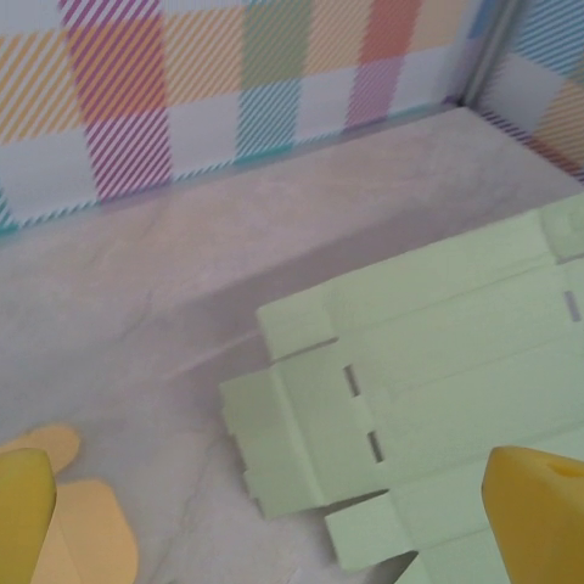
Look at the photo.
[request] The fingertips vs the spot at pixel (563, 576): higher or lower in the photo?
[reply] In the photo, the fingertips appear higher than the spot at pixel (563, 576).
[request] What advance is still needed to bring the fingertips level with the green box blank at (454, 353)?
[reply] 0.181 m from the fingertips.
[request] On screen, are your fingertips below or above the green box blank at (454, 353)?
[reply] The fingertips appear below the green box blank at (454, 353) in the shot.
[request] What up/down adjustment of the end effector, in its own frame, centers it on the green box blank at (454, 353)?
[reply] It's 0.090 m down.
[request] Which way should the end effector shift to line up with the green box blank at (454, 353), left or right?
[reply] For the green box blank at (454, 353), it's right.
